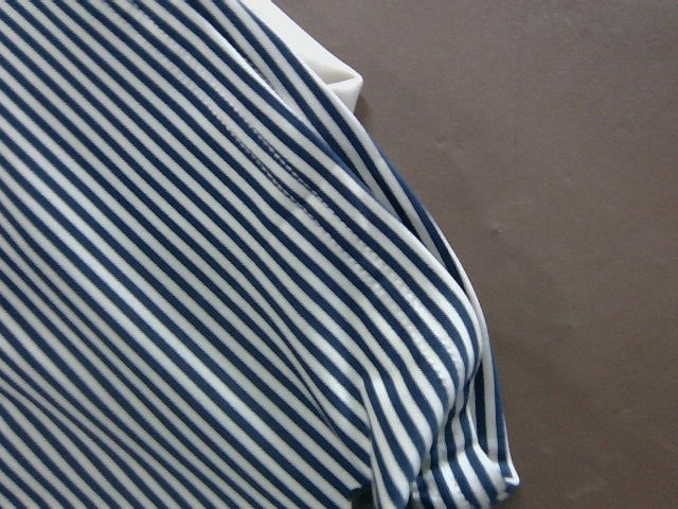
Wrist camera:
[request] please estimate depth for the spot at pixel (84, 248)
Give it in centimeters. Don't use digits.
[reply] seventeen centimetres
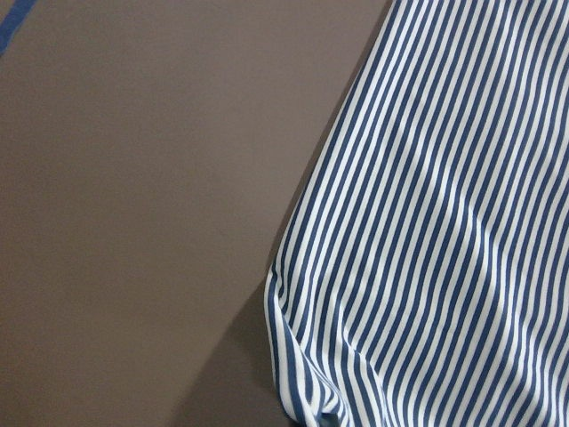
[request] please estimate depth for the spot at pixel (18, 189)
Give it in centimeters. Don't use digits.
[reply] twenty-one centimetres
